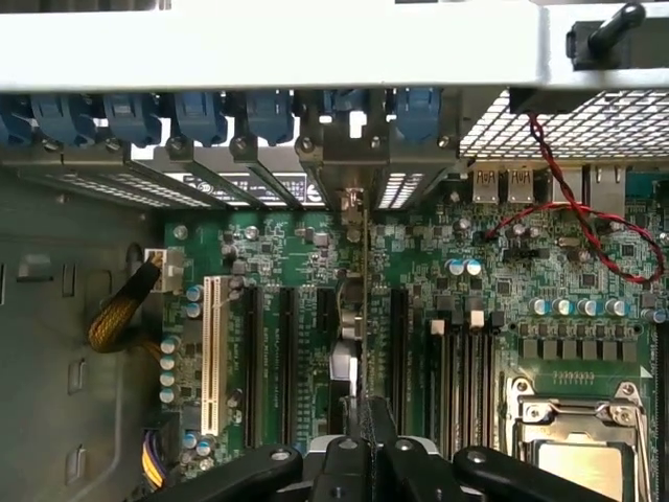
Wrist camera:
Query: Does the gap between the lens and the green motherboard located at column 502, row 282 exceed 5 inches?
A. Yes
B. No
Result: A
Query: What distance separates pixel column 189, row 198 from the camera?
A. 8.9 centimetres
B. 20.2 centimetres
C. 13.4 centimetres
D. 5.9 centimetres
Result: B
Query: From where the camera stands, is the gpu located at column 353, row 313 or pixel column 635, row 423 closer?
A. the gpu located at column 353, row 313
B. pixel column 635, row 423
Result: A
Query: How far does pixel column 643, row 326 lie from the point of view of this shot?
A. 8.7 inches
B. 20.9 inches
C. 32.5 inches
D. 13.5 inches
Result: A
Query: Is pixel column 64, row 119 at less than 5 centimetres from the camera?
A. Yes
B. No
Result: B
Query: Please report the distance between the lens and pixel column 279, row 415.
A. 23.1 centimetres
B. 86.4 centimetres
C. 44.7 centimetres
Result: A
